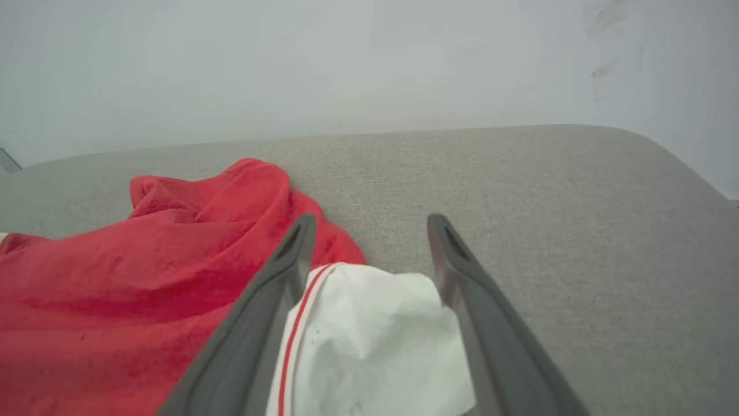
Of point <644, 54> and point <658, 240>, which one is farther from the camera?
Point <644, 54> is further.
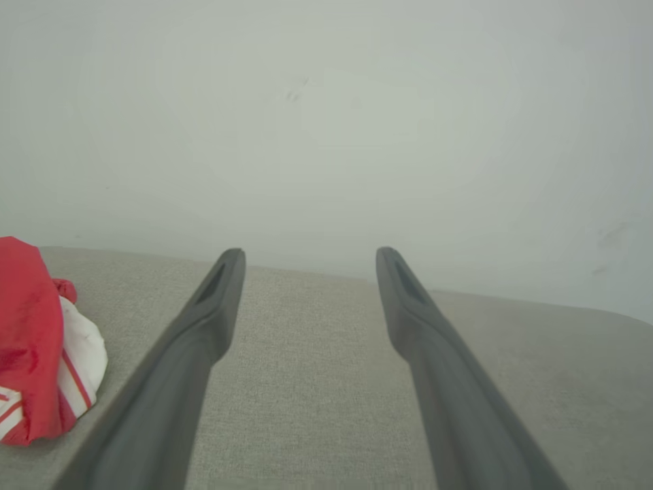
Of point <459, 52> and point <247, 370>, which one is farther from the camera?
Point <459, 52> is further.
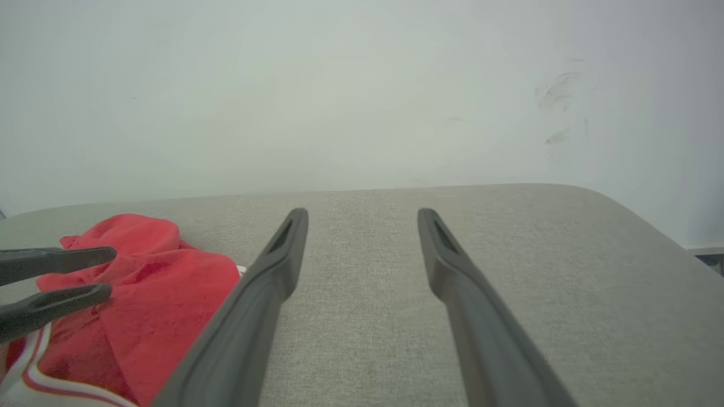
Of point <332, 332> and point <116, 51>, which one is farther from the camera?
Point <116, 51> is further.
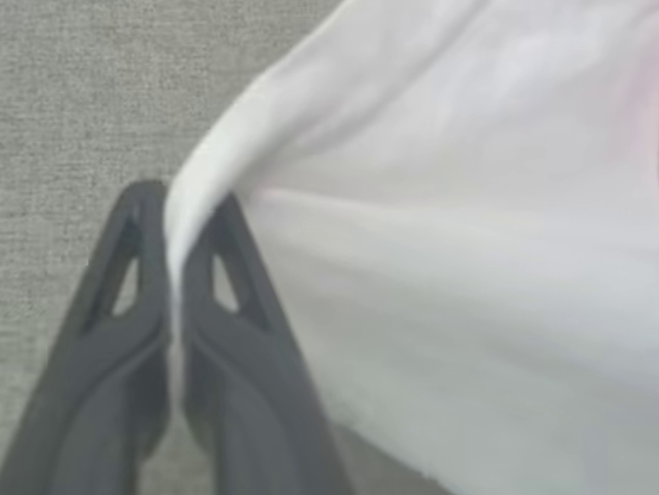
Of point <219, 33> and point <33, 213>, which one is farther from the camera?
Point <219, 33> is further.
